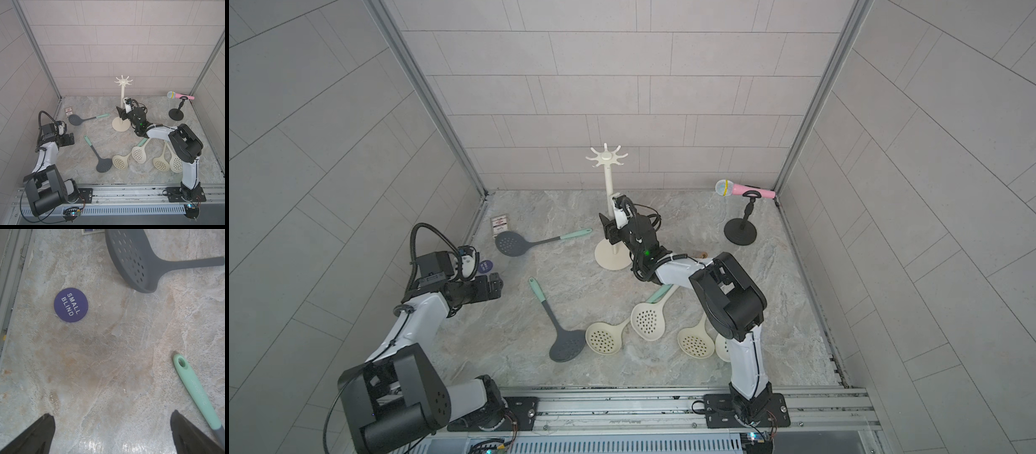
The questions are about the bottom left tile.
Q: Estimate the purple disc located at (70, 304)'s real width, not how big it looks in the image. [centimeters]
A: About 4.7 cm.
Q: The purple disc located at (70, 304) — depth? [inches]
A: About 7.0 in.
